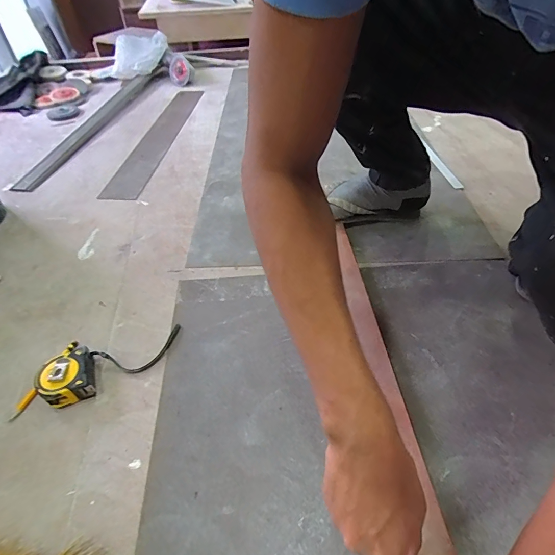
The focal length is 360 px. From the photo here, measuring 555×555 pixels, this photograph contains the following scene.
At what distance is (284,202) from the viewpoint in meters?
0.298

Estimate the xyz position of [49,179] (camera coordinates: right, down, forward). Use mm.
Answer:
(-545, -235, 855)

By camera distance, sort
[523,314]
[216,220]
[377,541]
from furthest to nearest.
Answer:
[216,220], [523,314], [377,541]

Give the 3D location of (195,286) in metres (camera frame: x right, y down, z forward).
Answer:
(-0.141, 0.015, 0.616)

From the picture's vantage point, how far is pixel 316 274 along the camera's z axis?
0.989ft

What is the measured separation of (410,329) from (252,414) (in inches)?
10.47

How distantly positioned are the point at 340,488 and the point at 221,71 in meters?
1.443

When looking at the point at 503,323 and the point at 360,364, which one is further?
the point at 503,323

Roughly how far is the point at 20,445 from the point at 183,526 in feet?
0.749

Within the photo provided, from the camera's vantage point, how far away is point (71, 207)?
0.781 m

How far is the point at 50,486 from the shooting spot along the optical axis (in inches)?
15.72

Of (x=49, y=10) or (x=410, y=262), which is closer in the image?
(x=410, y=262)

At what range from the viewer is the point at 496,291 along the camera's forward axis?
58.6 centimetres

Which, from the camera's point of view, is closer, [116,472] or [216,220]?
[116,472]

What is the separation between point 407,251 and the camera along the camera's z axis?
662 mm

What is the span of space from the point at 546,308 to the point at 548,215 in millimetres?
95

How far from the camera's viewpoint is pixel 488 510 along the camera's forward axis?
37.7 cm

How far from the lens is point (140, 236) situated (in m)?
0.712

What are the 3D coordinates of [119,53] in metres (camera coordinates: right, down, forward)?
(-0.545, -0.774, 1.234)

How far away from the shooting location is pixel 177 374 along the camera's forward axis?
498 mm

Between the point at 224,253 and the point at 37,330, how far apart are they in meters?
0.322

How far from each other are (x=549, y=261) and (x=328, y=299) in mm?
181

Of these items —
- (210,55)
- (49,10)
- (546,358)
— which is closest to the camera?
(546,358)
